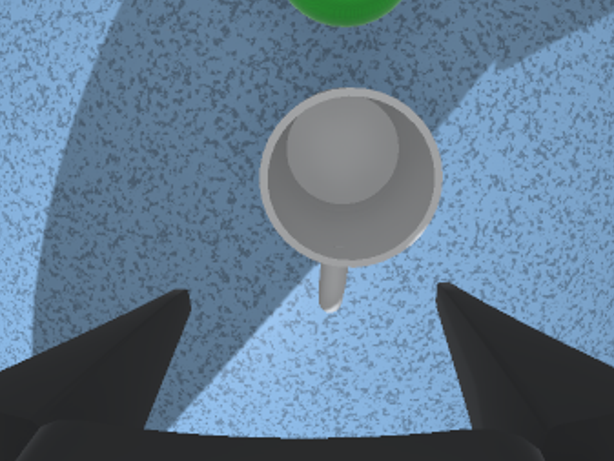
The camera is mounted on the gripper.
**Between the point at 261,358 and the mug at 350,181, which is further from where the shot was taken? Reply in plain English.**
Between the mug at 350,181 and the point at 261,358, the more distant from the lens is the point at 261,358.

**Find the distance between the point at 57,133 and the camera. Use centimetres. No need to be exact. Reply in plain English.**
Seen from the camera, the point at 57,133 lies at a depth of 25 cm.

**Between the mug at 350,181 and the point at 432,90, how far is it? Use centimetres. No need to be exact. Reply in plain English.**
The actual distance between the point at 432,90 and the mug at 350,181 is close to 7 cm.

**Need depth of the point at 330,184 from the camera. Use centimetres. No need to be exact. Reply in plain English.**
The camera is separated from the point at 330,184 by 25 cm.

**How far into the scene is the point at 461,48, counting from the camera? Use centimetres. No need to be exact. Reply in plain English.**
The distance from the camera to the point at 461,48 is 23 cm.

**The point at 432,90 is how far from the camera? Use centimetres. No need to be exact. Reply in plain English.**
From where the picture was taken, the point at 432,90 is about 24 cm away.

